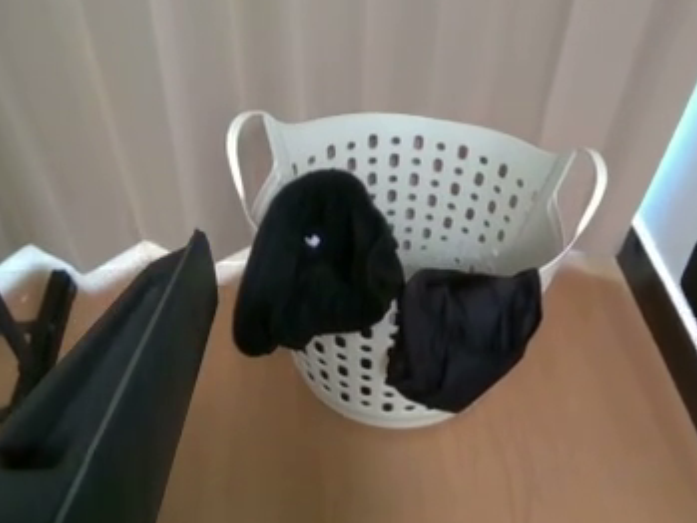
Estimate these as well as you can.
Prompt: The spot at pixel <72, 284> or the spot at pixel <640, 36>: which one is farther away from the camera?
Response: That's the spot at pixel <72, 284>.

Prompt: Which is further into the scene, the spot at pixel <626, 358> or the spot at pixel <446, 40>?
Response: My answer is the spot at pixel <626, 358>.

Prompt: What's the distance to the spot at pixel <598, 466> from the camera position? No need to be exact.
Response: The spot at pixel <598, 466> sits about 912 millimeters away.

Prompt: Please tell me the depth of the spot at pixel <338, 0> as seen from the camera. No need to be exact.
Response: The camera is 843 millimeters from the spot at pixel <338, 0>.

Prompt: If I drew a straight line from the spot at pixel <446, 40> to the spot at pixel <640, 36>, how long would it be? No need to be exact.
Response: They're about 278 millimeters apart.

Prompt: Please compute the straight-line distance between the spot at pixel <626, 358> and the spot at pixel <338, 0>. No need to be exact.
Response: About 718 millimeters, straight-line.

